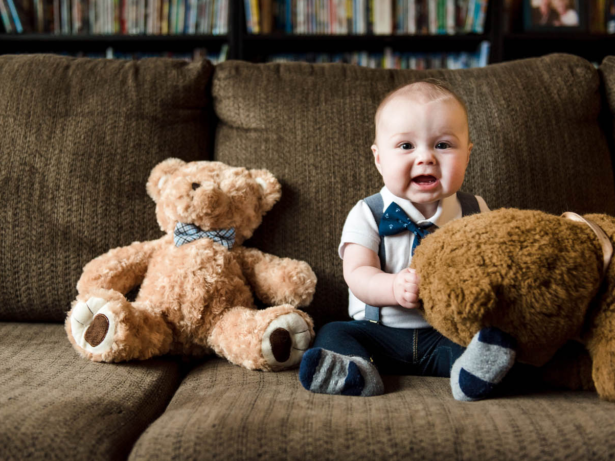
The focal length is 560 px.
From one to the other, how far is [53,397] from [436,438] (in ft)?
1.69

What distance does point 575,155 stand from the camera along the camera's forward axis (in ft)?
3.99

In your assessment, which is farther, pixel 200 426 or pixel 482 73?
pixel 482 73

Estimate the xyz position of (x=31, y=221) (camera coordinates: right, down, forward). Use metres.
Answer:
(-0.57, -0.02, 1.17)

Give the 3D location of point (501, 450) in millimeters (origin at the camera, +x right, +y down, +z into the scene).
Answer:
(218, 248, 630)

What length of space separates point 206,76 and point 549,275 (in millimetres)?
919

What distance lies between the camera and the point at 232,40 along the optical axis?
2.58 meters

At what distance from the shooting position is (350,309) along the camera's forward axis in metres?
1.09

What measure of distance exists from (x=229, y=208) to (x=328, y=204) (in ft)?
0.71

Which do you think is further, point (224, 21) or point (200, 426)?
point (224, 21)

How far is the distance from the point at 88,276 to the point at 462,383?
0.71 meters

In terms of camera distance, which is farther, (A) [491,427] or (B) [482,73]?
(B) [482,73]

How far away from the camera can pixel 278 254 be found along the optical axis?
3.87 feet

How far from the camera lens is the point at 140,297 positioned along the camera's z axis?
3.52 feet

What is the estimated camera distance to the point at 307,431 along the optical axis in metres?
0.66

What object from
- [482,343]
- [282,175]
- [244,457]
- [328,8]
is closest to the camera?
[244,457]

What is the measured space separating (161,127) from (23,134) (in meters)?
0.29

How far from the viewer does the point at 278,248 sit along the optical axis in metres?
1.18

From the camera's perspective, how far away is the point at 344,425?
0.67m

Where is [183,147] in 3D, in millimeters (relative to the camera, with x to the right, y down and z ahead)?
(-276, -185, 1263)

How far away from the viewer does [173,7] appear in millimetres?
2609

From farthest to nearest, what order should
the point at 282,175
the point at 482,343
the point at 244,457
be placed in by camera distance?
1. the point at 282,175
2. the point at 482,343
3. the point at 244,457

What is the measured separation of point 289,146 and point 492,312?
0.63m
